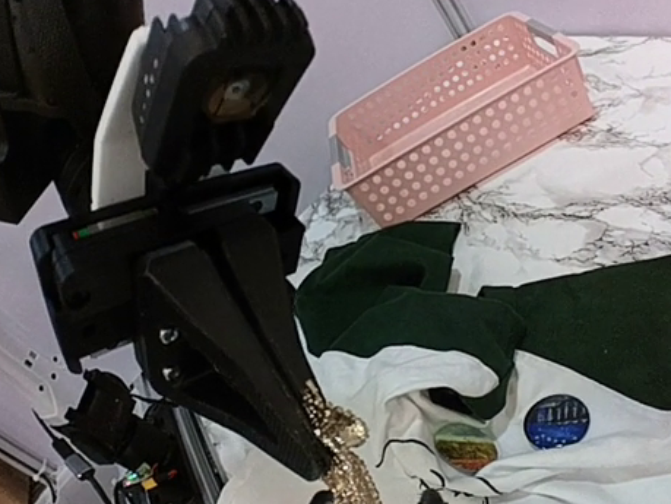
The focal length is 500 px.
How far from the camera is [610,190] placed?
15.51 inches

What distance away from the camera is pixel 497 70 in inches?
24.86

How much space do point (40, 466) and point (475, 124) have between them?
808 millimetres

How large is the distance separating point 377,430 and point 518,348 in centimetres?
12.6

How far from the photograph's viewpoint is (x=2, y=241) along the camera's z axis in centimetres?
58.1

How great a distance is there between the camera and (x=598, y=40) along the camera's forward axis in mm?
565

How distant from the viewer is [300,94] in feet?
2.32

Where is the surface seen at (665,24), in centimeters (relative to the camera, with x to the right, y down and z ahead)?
(40.0, -28.3, 47.3)

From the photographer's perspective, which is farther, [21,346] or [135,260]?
[21,346]

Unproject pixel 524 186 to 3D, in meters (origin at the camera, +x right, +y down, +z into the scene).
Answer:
(0.187, -0.066, 0.470)

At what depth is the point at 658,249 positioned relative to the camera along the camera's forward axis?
0.33 metres

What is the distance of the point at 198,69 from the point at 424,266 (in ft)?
1.13

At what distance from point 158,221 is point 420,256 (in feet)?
1.03

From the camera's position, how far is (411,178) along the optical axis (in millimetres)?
506

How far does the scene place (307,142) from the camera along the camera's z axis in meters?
0.73

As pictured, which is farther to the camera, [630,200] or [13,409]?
[13,409]

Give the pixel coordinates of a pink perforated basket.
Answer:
(462, 110)

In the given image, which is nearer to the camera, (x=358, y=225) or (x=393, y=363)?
(x=393, y=363)
